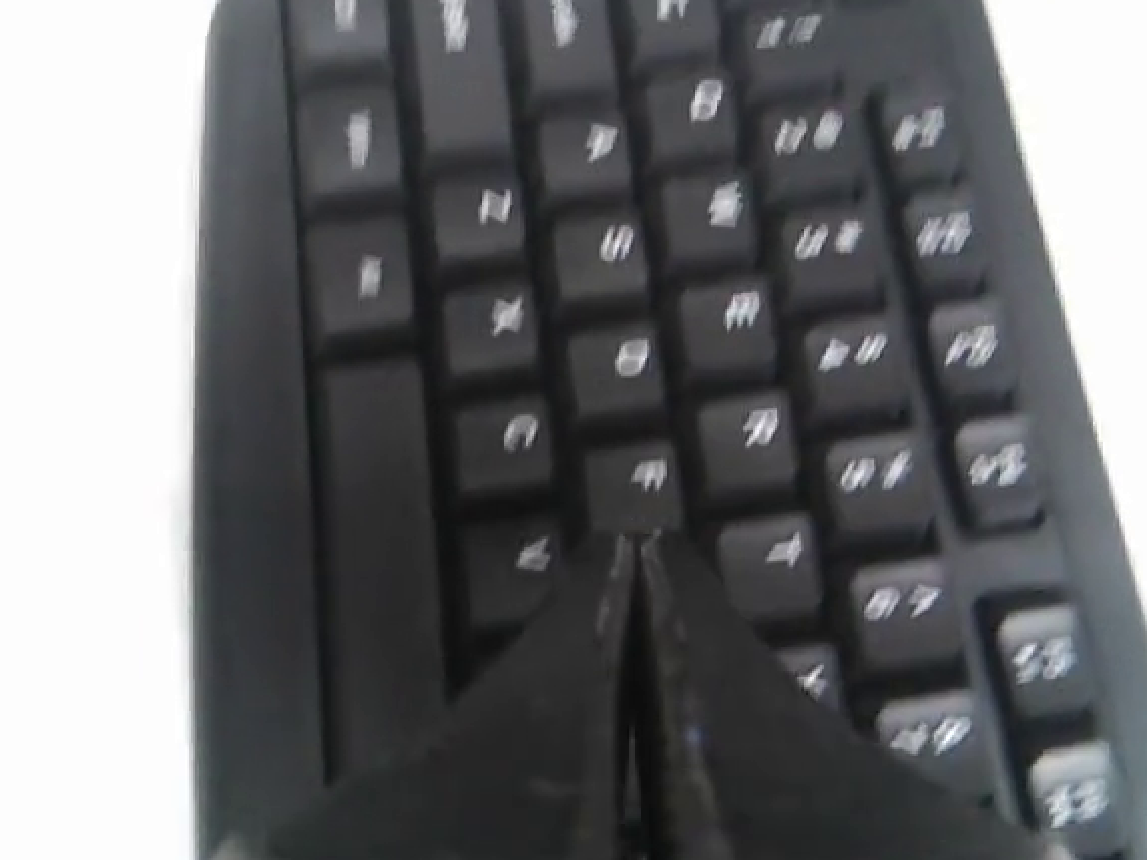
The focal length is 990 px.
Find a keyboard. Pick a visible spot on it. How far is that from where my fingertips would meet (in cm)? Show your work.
Where the fingertips would meet: pixel (635, 660), depth ~ 12.0 cm
Keyboard: pixel (372, 541), depth ~ 14.8 cm
Forward = object depth - fingertip depth = 14.8 - 12.0 = 2.8 cm
Right of the fingertips ~ -3.9 cm
Down from the fingertips ~ -1.0 cm
Straight-line distance = sqrt(forward**2 + right**2 + down**2) = sqrt(2.8**2 + (-3.9)**2 + (-1.0)**2) = 4.9 cm
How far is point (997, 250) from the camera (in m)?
0.16
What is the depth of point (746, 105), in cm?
17.0
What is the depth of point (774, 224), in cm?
16.2
